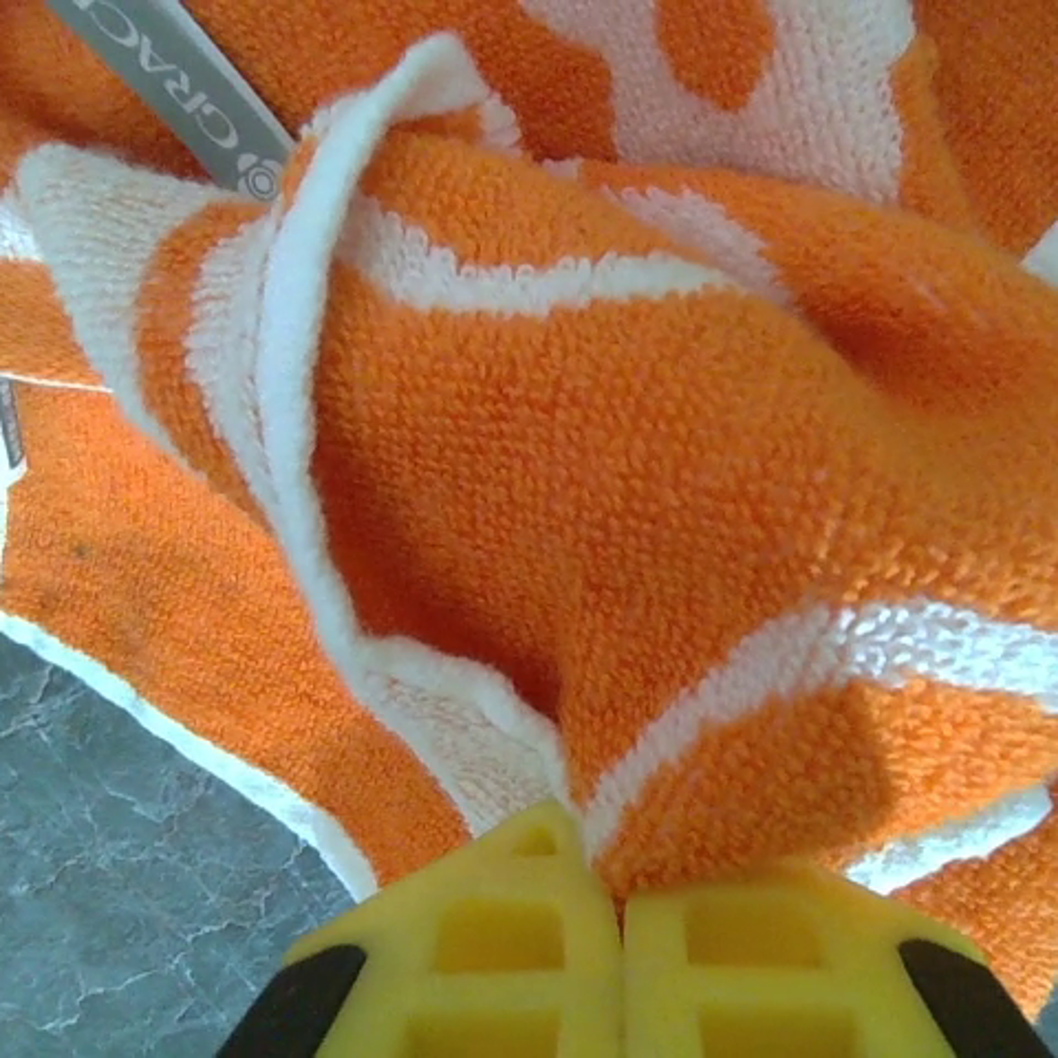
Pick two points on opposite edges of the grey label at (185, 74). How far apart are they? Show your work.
Physical size ≈ 1.1 cm
Endpoints: (151, 106), (214, 47)
Size in the image = sqrt((214 - 151)^2 + (106 - 47)^2) = 86 px
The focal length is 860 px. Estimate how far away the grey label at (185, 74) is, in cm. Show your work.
Depth = focal length * physical size / size in the image = 860 * 1.1 / 86 = 11.0 cm
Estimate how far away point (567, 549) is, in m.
0.076
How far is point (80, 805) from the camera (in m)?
0.166
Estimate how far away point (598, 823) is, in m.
0.072
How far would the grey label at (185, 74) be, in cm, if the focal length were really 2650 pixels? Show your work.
Depth = focal length * physical size / size in the image = 2650 * 1.1 / 86 = 33.9 cm
